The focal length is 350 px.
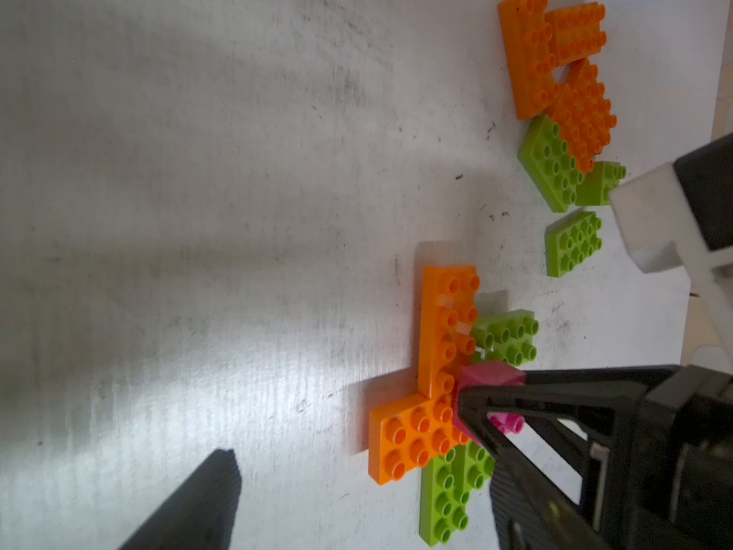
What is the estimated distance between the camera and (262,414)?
0.148 m

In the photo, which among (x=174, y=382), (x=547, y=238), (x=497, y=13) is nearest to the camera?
(x=174, y=382)

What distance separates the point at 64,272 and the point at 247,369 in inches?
2.65

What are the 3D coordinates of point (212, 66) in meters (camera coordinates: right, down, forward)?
(-0.053, -0.068, 0.121)

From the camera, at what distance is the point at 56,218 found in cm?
10.3

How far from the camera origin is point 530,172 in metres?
0.237

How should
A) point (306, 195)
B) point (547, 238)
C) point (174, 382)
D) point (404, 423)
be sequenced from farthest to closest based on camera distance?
1. point (547, 238)
2. point (404, 423)
3. point (306, 195)
4. point (174, 382)

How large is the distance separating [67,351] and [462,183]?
0.614 feet

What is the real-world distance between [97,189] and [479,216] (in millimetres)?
184

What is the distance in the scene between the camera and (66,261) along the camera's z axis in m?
0.105

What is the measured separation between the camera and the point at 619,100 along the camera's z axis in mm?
308

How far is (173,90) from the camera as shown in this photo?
0.115m

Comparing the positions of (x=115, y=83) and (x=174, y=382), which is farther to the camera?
(x=174, y=382)

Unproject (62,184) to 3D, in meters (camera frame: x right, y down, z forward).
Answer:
(-0.089, -0.025, 0.102)

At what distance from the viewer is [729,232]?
10.2cm

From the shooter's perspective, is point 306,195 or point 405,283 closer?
point 306,195

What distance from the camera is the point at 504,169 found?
0.222 metres

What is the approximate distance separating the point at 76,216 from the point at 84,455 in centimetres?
7.1

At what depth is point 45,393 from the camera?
0.106 meters

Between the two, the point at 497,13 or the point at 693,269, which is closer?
the point at 693,269

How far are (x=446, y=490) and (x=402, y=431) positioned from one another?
0.064 metres

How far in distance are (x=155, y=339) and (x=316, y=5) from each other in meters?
0.134

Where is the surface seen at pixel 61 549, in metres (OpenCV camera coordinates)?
(-0.097, 0.082, 0.114)
